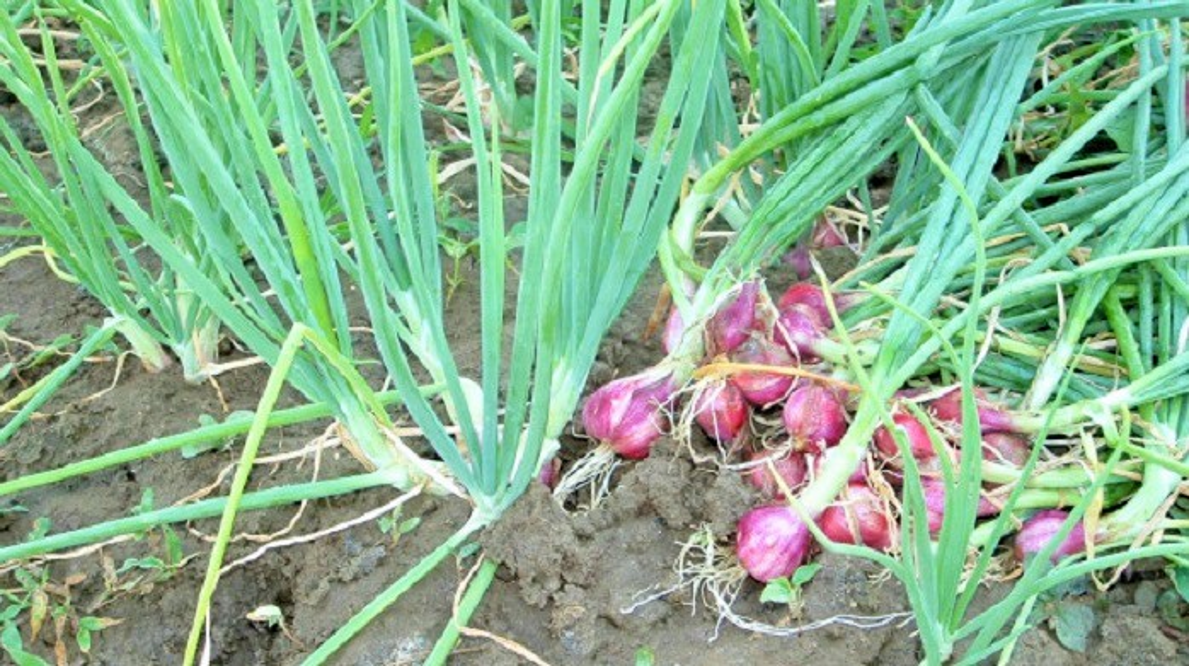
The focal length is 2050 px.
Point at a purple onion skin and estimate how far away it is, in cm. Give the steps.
Position in the image: (631, 413)
Edge pixels: (595, 438), (672, 377)
Size in the image = √((672 − 595)² + (438 − 377)²) = 98 px
Physical size ≈ 3.8 cm
Distance from the camera = focal length × physical size ÷ size in the image = 2050 × 3.8 ÷ 98 = 79.5 cm
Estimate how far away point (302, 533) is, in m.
0.815
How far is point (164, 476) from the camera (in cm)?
84.1
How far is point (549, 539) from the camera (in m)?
0.765
